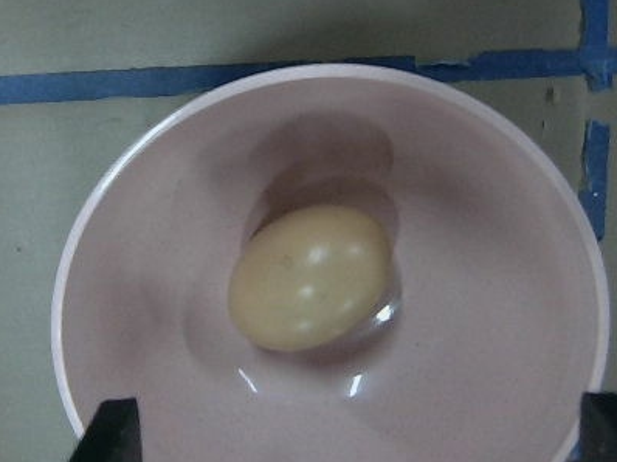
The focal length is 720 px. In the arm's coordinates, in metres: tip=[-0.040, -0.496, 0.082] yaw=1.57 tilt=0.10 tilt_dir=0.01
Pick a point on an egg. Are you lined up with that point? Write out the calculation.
Egg: pixel (313, 275)
Going straight down, the gripper lands at: (338, 302)
Offset right in the picture ≈ -0.007 m
Offset up in the picture ≈ 0.008 m
Picture right, in the arm's axes = (cos(yaw), sin(yaw)) = (cos(1.57), sin(1.57)) = (0.001, 1.000)
Picture up, in the arm's axes = (-sin(yaw), cos(yaw)) = (-1.000, 0.001)
Move = offset right × picture right + offset up × picture up = -0.007 × (0.001, 1.000) + 0.008 × (-1.000, 0.001) = (-0.008, -0.007) m
Target = tip + move = (-0.040, -0.496) + (-0.008, -0.007) = (-0.048, -0.503) m
Distance to move = √((-0.008)² + (-0.007)²) = 0.011 m
Lined up (within 0.02 m)? 0.011 < 0.02, so yes
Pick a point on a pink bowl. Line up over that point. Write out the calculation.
Pink bowl: pixel (434, 422)
Going straight down, the gripper lands at: (338, 302)
Offset right in the picture ≈ 0.031 m
Offset up in the picture ≈ -0.041 m
Picture right, in the arm's axes = (cos(yaw), sin(yaw)) = (cos(1.57), sin(1.57)) = (0.001, 1.000)
Picture up, in the arm's axes = (-sin(yaw), cos(yaw)) = (-1.000, 0.001)
Move = offset right × picture right + offset up × picture up = 0.031 × (0.001, 1.000) + (-0.041) × (-1.000, 0.001) = (0.041, 0.031) m
Target = tip + move = (-0.040, -0.496) + (0.041, 0.031) = (0.001, -0.465) m
Distance to move = √(0.041² + 0.031²) = 0.051 m
Lined up before moving (within 0.02 m)? 0.051 ≥ 0.02, so no
